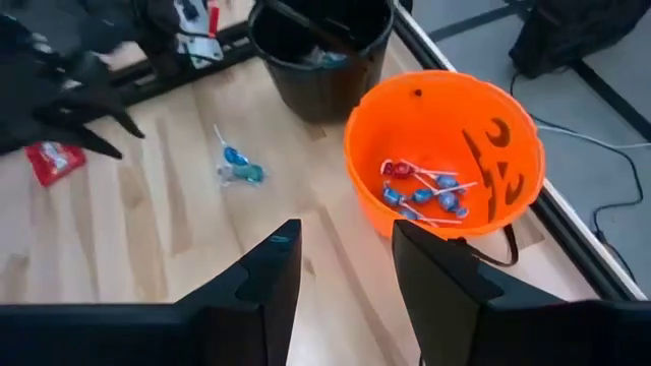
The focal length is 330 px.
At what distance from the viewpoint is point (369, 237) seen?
409 millimetres

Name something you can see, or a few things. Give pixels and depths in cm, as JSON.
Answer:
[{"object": "orange plastic bucket", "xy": [441, 153], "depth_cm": 42.6}]

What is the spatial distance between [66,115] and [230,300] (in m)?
0.353

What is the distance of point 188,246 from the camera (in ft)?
1.406

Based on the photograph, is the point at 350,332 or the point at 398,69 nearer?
the point at 350,332

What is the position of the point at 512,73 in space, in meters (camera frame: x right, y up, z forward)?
(0.867, 0.492, 1.513)

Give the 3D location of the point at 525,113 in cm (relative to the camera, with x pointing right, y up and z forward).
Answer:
(18.8, 6.3, 30.6)

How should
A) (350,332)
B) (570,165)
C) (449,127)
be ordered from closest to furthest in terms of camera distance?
1. (350,332)
2. (449,127)
3. (570,165)

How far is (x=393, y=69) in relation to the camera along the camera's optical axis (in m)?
0.520

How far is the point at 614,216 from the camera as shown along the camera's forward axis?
1192 millimetres

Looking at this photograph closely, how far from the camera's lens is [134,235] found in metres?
0.444

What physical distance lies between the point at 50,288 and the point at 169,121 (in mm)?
276

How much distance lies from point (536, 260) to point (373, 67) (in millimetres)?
295

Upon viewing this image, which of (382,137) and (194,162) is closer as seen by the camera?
(382,137)

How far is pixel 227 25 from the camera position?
0.601 m

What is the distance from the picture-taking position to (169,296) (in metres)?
0.403

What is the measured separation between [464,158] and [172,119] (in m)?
0.436

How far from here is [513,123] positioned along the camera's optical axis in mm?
324
